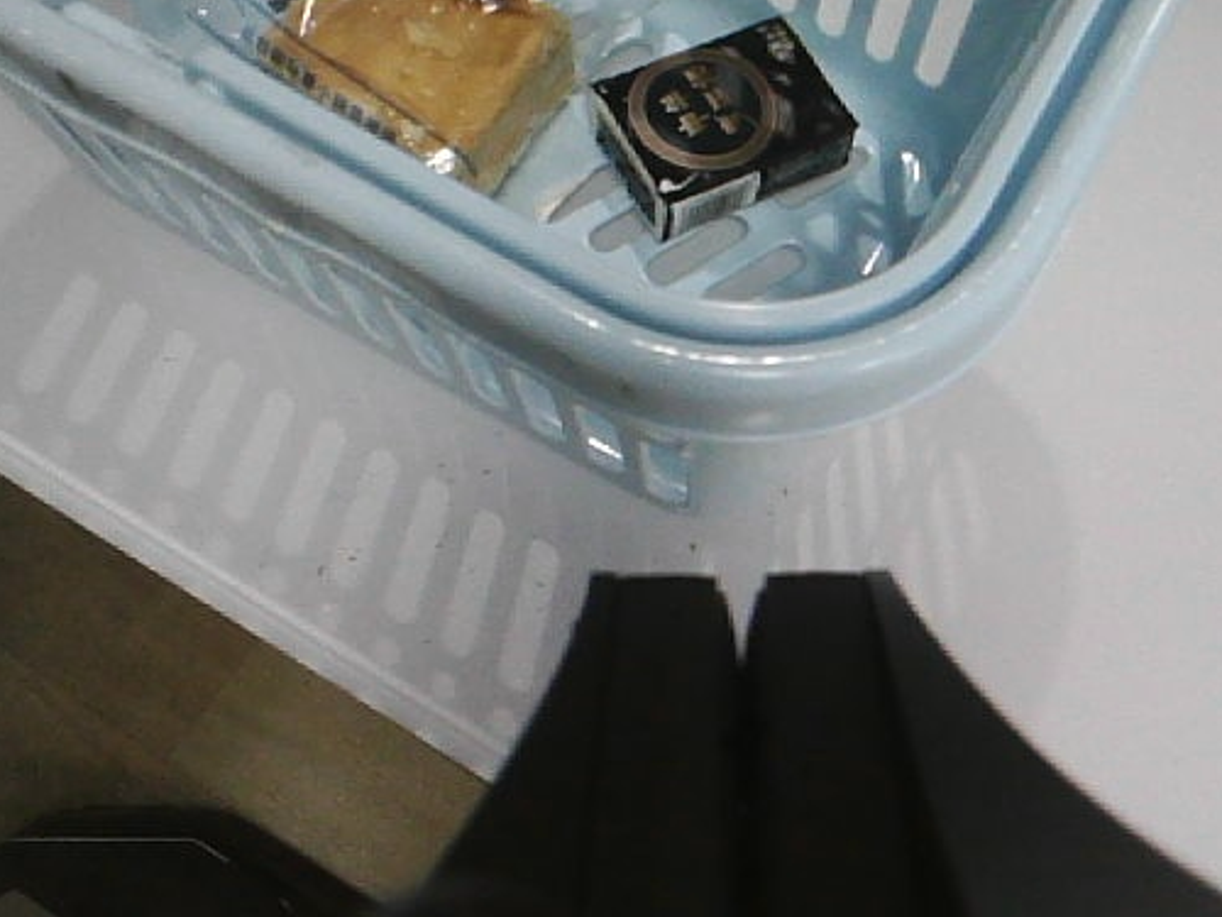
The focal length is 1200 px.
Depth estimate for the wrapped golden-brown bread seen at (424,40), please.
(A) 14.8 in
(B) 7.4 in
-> (A)
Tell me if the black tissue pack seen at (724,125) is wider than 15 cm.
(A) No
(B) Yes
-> (A)
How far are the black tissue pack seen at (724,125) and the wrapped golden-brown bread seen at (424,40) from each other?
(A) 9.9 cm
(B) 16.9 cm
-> (A)
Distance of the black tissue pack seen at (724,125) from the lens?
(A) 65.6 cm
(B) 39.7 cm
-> (B)
